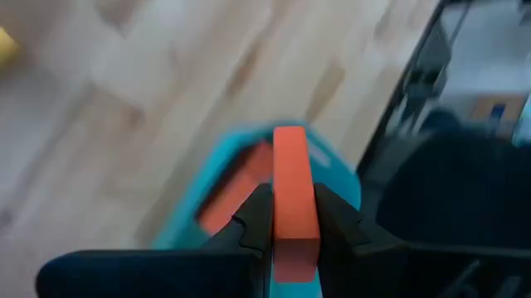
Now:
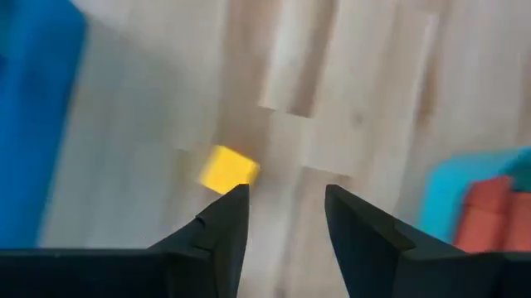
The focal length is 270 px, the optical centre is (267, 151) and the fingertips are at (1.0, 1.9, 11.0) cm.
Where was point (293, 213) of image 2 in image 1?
[61, 126]
